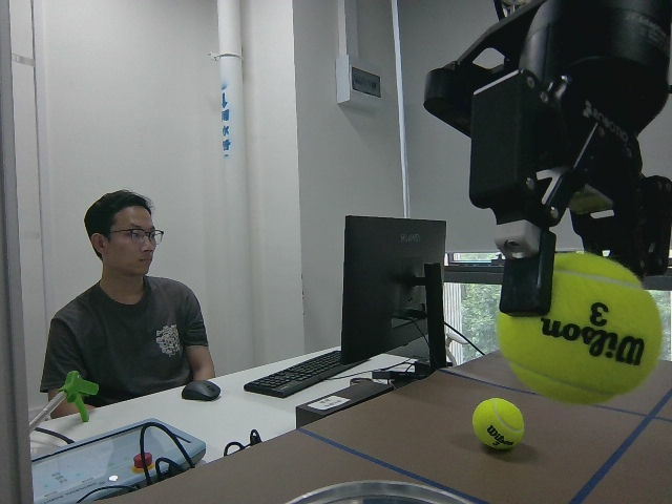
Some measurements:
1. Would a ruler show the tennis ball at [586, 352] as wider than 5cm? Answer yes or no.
Yes.
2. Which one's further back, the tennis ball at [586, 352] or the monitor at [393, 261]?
monitor
